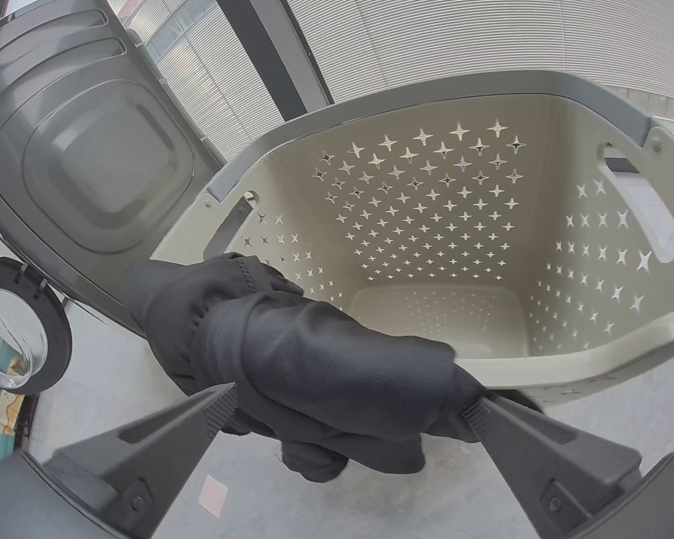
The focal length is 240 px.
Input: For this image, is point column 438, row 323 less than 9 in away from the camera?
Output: No.
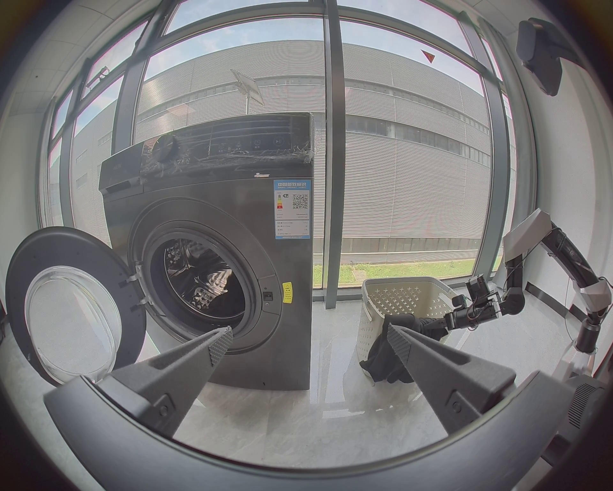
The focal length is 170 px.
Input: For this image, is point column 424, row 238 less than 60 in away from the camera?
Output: Yes.
